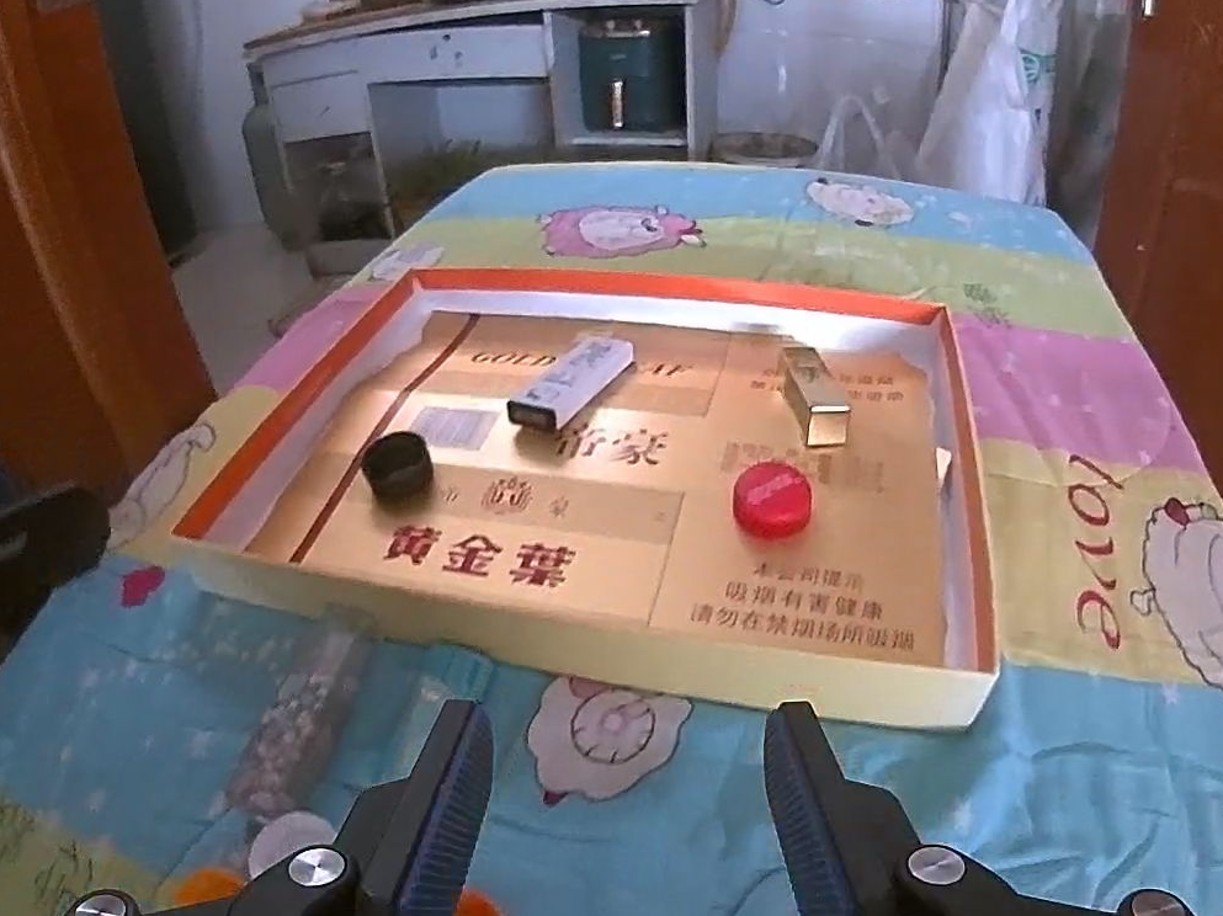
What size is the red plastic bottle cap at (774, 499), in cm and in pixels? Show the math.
True span ≈ 2.9 cm
Edges: (733, 499), (812, 499)
Span in pixels = 812 − 733 = 79 px
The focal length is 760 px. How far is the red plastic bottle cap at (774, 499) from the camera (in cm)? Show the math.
Distance from the camera = focal length × true span ÷ span in pixels = 760 × 2.9 ÷ 79 = 27.9 cm
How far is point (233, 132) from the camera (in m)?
2.22
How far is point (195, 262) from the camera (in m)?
2.29
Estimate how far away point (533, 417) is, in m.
0.32
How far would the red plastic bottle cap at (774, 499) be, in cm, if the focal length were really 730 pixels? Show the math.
Distance from the camera = focal length × true span ÷ span in pixels = 730 × 2.9 ÷ 79 = 26.8 cm
